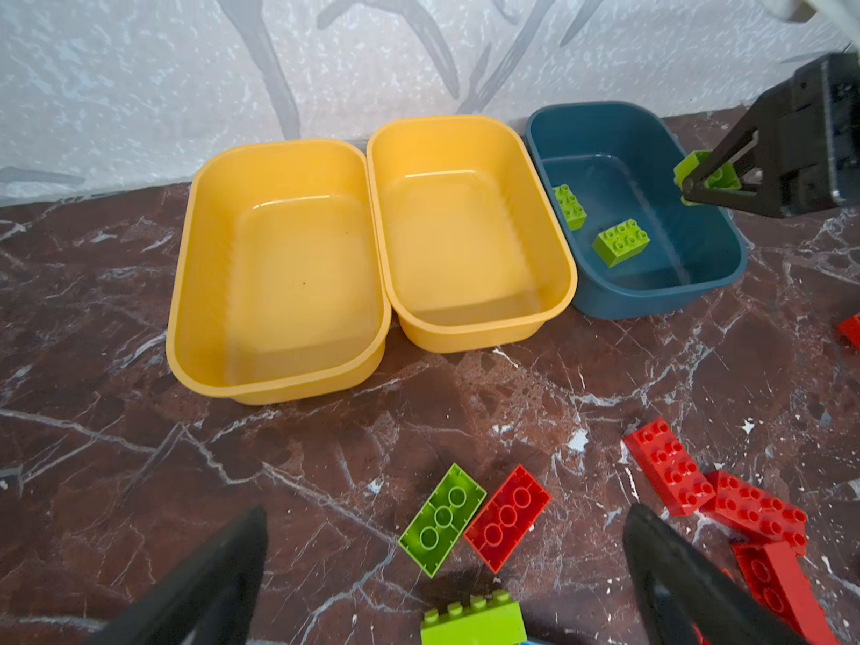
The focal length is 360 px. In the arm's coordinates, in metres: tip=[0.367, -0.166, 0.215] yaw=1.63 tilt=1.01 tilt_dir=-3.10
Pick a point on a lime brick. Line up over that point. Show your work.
Lime brick: pixel (434, 531)
Spot straight below the gripper: (430, 546)
Gap right in the image: about 0.002 m
Gap up in the image: about 0.008 m
Image right, in the arm's axes = (cos(yaw), sin(yaw)) = (cos(1.63), sin(1.63)) = (-0.059, 0.998)
Image up, in the arm's axes = (-sin(yaw), cos(yaw)) = (-0.998, -0.059)
Move = gap right * image right + gap up * image up = 0.002 * (-0.059, 0.998) + 0.008 * (-0.998, -0.059) = (-0.008, 0.002) m
Target = tip + move = (0.367, -0.166) + (-0.008, 0.002) = (0.359, -0.164) m
Distance to move = sqrt((-0.008)^2 + 0.002^2) = 0.008 m
Lined up to begin with (within 0.02 m)? 0.008 < 0.02, so yes
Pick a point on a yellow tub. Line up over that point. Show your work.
Yellow tub: pixel (473, 251)
Spot straight below the gripper: (430, 546)
Gap right in the image: about 0.042 m
Gap up in the image: about 0.255 m
Image right, in the arm's axes = (cos(yaw), sin(yaw)) = (cos(1.63), sin(1.63)) = (-0.059, 0.998)
Image up, in the arm's axes = (-sin(yaw), cos(yaw)) = (-0.998, -0.059)
Move = gap right * image right + gap up * image up = 0.042 * (-0.059, 0.998) + 0.255 * (-0.998, -0.059) = (-0.257, 0.027) m
Target = tip + move = (0.367, -0.166) + (-0.257, 0.027) = (0.110, -0.139) m
Distance to move = sqrt((-0.257)^2 + 0.027^2) = 0.258 m
Lined up to begin with (within 0.02 m)? 0.258 >= 0.02, so no
